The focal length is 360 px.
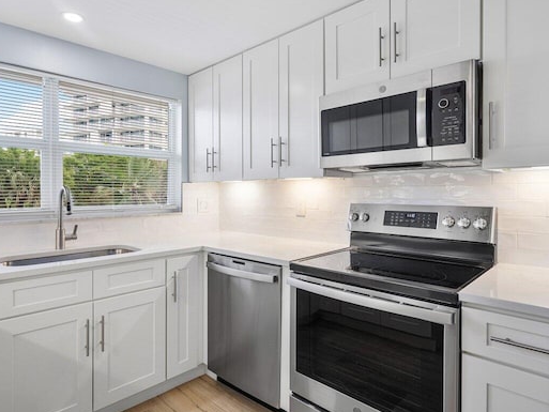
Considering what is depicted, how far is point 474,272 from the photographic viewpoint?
64.6 inches

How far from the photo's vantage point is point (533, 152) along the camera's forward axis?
1434 millimetres

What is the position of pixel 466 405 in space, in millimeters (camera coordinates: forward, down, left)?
(1336, 707, -678)

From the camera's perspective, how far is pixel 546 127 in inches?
55.5

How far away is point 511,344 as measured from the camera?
1.24 meters

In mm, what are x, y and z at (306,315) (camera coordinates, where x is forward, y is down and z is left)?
(1800, 534, -155)

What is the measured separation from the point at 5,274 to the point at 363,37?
207cm

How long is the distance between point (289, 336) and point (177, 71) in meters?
2.21

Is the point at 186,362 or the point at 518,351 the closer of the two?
the point at 518,351

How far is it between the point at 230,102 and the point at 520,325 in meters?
2.13

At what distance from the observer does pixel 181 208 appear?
3010mm

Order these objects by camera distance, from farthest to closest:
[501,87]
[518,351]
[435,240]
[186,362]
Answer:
[186,362] > [435,240] > [501,87] > [518,351]

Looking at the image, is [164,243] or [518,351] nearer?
[518,351]

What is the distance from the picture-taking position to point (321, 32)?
2065 mm

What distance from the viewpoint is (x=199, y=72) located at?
2.89 m

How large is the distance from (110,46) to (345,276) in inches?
84.4

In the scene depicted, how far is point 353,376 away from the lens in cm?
162

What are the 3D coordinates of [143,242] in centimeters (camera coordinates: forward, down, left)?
(260, 26, 95)

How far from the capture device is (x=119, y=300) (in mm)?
2006

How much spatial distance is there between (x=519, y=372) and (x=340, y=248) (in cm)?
115

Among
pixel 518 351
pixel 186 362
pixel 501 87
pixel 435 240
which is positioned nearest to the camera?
pixel 518 351

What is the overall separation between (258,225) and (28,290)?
64.3 inches
